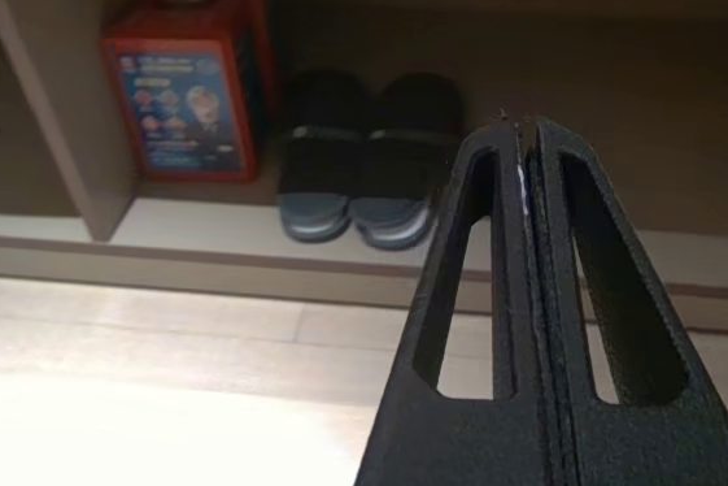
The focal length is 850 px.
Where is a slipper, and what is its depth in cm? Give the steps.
Location: (323, 126)
Edges: (283, 153), (360, 159)
Apparent size = sqrt((360 - 283)**2 + (159 - 153)**2) = 77 px
True size ~ 9.0 cm
Distance = focal length * true size / apparent size = 850 * 9.0 / 77 = 99.4 cm
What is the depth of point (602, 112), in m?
1.055
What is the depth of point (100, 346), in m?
0.905
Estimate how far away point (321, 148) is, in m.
0.968
